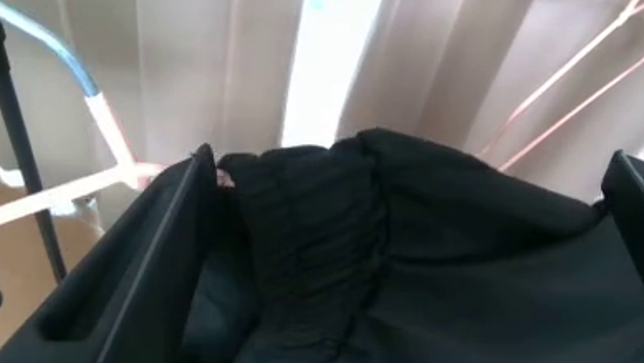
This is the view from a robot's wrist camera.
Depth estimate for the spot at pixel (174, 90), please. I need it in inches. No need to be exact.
37

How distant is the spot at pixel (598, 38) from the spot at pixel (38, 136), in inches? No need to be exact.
44

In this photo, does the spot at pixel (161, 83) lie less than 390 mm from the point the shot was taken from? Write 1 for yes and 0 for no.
0

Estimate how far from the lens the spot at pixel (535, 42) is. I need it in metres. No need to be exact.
0.61

